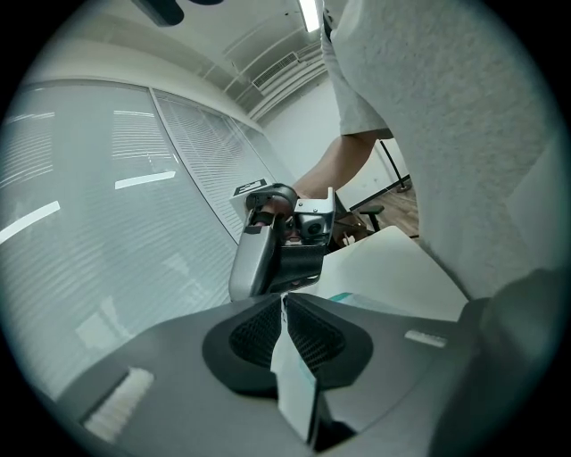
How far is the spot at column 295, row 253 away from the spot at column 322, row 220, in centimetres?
About 5.3 cm.
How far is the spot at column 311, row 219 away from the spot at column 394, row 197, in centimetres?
About 299.8 cm.
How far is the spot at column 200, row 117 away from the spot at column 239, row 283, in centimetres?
About 146.8 cm.
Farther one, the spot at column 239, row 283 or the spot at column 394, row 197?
The spot at column 394, row 197.
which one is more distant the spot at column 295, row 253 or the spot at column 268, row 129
The spot at column 268, row 129.
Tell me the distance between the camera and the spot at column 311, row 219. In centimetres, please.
About 16.1 cm.
